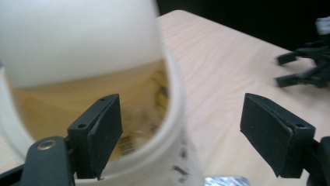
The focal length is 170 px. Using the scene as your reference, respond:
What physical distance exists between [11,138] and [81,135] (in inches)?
2.39

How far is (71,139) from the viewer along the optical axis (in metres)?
0.063

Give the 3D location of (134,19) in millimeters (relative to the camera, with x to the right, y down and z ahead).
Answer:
(-17, -42, 96)

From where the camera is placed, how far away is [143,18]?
3.91 inches

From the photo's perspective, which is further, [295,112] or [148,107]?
[295,112]

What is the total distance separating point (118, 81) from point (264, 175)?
241mm

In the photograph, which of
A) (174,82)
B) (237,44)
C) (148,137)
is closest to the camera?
(174,82)

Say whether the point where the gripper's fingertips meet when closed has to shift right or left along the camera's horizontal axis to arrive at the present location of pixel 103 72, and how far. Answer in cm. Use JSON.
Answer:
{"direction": "left", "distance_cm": 4.5}

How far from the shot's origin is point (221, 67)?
39.1 centimetres

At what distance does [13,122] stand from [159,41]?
0.099m

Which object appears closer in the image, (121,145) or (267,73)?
(121,145)

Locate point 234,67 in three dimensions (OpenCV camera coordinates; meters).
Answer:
(0.162, -0.059, 0.393)

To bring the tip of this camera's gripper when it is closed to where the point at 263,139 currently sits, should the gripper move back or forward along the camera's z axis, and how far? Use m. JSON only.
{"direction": "back", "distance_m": 0.035}

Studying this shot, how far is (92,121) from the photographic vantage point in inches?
2.69

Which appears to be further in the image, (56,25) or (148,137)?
(148,137)

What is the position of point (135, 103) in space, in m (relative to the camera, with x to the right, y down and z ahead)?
(-0.040, 0.014, 0.230)

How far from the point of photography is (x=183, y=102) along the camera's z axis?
0.126 m

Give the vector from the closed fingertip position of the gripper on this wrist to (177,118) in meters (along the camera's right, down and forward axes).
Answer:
(-0.001, 0.011, 0.006)

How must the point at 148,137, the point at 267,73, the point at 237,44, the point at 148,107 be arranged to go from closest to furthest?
the point at 148,107, the point at 148,137, the point at 267,73, the point at 237,44

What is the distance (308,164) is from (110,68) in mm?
100

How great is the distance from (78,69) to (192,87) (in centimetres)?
27.5

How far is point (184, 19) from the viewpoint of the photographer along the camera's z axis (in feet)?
1.825

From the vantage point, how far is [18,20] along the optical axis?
7.9 cm

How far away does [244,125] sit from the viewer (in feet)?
0.312

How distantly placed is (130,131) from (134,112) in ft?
0.128

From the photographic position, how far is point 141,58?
0.344 ft

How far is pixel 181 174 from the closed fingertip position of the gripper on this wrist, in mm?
63
